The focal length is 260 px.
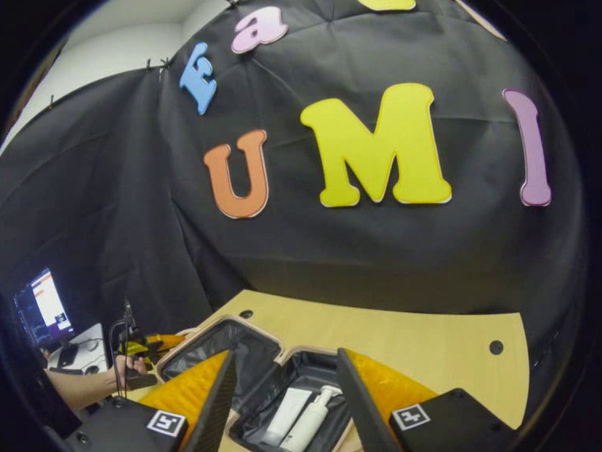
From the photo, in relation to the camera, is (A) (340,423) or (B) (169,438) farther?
(A) (340,423)

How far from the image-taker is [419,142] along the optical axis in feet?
1.904

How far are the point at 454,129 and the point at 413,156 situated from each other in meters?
0.143

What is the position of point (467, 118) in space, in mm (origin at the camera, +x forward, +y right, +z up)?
(486, 400, 315)

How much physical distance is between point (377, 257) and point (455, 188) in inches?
12.81

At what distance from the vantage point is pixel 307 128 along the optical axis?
732mm

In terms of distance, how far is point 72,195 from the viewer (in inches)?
33.10

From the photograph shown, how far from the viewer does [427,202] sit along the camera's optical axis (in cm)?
62.8

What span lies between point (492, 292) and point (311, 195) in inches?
25.61

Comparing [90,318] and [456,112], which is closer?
[456,112]

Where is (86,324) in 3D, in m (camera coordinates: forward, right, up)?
(0.862, -1.055, -0.491)

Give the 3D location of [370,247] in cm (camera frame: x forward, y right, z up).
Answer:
(75.0, 20.5, -6.5)

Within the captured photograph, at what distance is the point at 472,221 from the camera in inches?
22.60

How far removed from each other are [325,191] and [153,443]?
0.755 meters

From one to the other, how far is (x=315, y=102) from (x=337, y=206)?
357 millimetres

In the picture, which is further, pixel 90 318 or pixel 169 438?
pixel 90 318

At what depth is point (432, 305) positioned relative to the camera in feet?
2.301

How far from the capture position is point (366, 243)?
0.751m

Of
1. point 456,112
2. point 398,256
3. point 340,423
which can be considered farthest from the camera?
point 398,256

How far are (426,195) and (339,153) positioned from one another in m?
0.264

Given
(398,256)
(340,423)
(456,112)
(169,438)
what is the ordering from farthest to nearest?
1. (398,256)
2. (456,112)
3. (340,423)
4. (169,438)

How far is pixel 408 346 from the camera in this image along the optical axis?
0.567 metres

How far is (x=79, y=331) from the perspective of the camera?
2.723 ft
